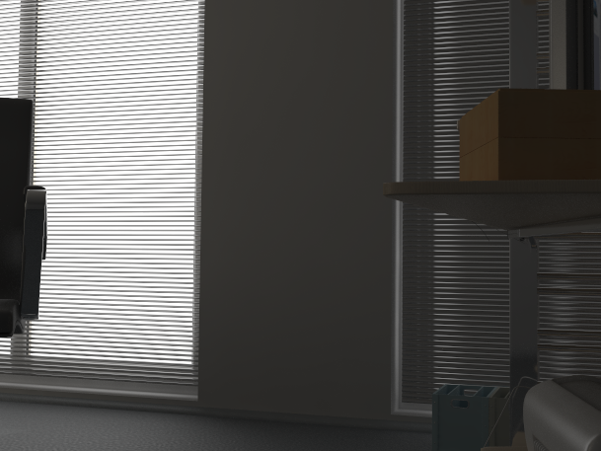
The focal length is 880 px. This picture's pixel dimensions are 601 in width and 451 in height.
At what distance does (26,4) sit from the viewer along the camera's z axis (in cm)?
403

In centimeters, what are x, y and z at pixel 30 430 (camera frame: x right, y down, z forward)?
(-98, 74, 320)

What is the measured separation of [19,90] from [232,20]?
1.12m

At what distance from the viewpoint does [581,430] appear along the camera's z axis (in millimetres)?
1157

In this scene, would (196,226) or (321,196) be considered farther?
(196,226)

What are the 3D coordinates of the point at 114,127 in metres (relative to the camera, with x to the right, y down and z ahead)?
(-0.84, -0.44, 3.95)

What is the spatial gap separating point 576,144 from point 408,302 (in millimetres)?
2352

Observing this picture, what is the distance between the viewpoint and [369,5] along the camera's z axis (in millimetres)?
3379

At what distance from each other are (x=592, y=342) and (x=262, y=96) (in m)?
1.57

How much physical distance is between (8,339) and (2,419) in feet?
2.48

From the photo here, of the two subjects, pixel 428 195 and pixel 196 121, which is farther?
pixel 196 121

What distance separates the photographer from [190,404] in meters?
3.57

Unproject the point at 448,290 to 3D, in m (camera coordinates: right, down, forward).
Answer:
(0.56, 0.25, 3.31)

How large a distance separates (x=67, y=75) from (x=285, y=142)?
4.00 feet

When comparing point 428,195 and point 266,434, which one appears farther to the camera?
point 266,434

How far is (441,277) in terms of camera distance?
3320 mm

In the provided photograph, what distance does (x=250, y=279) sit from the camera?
138 inches

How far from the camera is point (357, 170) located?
3.37 metres

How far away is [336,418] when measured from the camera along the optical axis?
3345 mm

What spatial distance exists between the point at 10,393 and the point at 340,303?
156 cm

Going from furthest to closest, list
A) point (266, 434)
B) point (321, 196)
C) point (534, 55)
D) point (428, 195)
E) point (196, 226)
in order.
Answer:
point (196, 226) > point (321, 196) > point (266, 434) > point (534, 55) > point (428, 195)

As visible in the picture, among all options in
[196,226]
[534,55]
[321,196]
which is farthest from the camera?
[196,226]

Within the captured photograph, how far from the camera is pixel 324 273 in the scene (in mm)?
3402
